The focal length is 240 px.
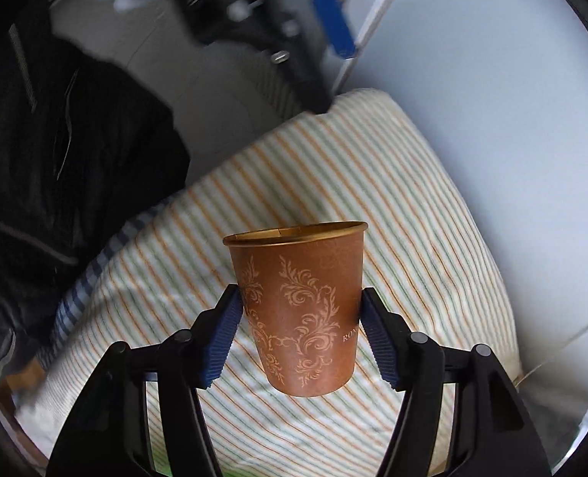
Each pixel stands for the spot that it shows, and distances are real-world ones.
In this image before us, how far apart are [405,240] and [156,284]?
205 millimetres

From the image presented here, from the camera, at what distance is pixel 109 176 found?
0.220m

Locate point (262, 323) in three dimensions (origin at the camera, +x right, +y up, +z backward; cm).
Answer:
(-1.4, -3.8, -10.0)

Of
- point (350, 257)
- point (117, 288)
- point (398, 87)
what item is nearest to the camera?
point (350, 257)

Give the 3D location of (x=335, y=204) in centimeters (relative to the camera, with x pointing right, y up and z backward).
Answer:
(3.1, 2.6, -17.8)

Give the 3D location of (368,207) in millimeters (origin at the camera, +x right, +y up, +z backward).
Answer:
(60, 25, -182)

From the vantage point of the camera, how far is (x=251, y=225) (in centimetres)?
16.7

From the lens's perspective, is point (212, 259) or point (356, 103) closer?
point (212, 259)

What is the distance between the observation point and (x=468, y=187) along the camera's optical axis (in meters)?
0.214

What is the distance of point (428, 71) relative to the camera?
0.559 feet

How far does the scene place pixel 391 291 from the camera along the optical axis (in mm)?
181

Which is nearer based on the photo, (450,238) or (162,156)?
(450,238)

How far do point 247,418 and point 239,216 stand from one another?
173 millimetres

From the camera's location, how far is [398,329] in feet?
0.260

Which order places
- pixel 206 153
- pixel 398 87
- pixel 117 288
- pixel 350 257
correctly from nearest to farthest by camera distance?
1. pixel 350 257
2. pixel 117 288
3. pixel 398 87
4. pixel 206 153

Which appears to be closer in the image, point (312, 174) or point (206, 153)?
point (312, 174)

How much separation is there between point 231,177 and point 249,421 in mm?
207

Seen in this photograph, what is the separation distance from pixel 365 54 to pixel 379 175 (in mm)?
189

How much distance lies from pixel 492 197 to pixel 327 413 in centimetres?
27.8

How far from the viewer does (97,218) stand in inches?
8.54

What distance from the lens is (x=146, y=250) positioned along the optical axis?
15.5cm

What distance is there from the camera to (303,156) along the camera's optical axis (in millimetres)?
177

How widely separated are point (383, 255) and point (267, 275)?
124 mm
